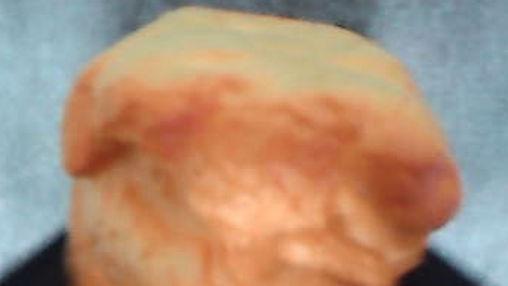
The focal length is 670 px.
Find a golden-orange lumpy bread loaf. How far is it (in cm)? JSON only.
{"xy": [259, 163], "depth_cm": 7.5}
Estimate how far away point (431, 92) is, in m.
0.125
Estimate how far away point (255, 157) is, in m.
0.075
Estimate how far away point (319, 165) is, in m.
0.076
